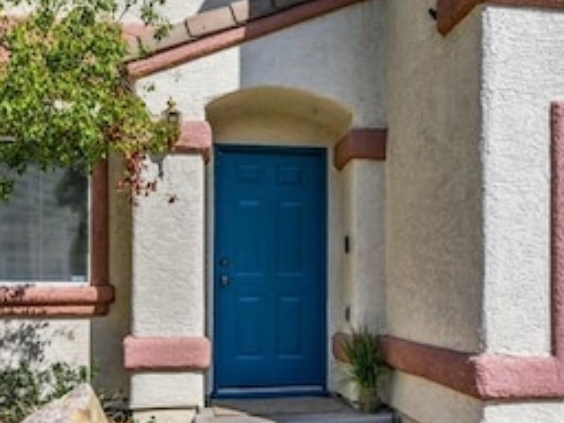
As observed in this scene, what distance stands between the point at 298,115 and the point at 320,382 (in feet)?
8.64

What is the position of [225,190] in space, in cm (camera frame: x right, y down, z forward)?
(-53, -18, 709)

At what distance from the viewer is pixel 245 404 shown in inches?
256

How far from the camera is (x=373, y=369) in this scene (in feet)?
19.8

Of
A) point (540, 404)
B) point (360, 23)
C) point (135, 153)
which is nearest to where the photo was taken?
point (540, 404)

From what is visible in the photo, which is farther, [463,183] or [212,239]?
[212,239]

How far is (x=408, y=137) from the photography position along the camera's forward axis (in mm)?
5917

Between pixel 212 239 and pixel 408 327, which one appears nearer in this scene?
pixel 408 327

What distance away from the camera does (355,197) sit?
6.47 m

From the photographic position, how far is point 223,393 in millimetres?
6839

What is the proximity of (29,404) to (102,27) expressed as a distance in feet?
10.1

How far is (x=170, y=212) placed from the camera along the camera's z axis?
6.03 m

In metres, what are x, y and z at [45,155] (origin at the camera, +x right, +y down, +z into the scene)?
(-1.52, -0.35, 4.84)

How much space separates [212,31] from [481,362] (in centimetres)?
351

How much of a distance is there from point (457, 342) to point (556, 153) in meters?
1.41

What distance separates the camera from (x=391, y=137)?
6343 mm

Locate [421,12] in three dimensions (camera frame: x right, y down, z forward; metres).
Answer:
(1.10, -1.53, 5.72)

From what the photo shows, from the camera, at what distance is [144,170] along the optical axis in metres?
6.03

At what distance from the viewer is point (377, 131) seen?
21.1 feet

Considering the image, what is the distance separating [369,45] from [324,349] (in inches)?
114

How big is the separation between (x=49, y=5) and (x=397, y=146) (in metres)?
2.90

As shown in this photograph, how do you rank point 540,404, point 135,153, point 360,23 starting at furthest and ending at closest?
1. point 360,23
2. point 135,153
3. point 540,404

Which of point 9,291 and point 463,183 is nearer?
point 463,183
